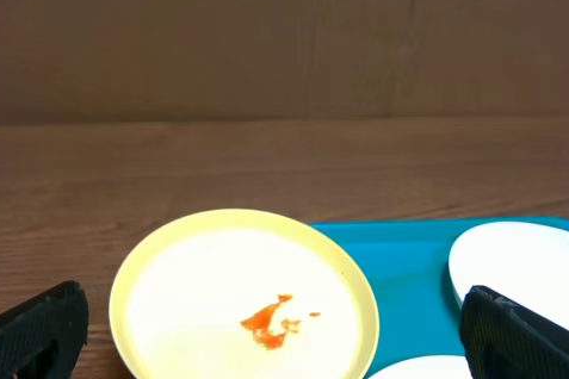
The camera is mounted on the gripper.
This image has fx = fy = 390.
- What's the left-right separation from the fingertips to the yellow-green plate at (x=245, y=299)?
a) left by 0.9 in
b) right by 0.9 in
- a
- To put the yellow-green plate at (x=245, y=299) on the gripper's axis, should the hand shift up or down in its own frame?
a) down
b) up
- a
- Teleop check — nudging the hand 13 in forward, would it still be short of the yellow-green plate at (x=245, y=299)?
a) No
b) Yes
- a
